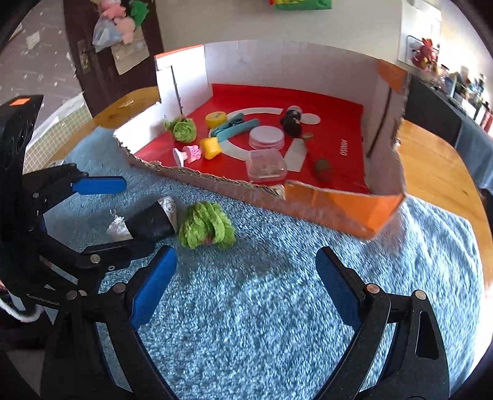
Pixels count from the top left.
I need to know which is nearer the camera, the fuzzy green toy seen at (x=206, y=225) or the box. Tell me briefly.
The fuzzy green toy, I think.
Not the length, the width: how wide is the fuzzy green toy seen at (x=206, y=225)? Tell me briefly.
3.4 cm or so.
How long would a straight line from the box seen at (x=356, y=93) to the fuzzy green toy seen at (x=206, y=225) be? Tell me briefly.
roughly 25.6 cm
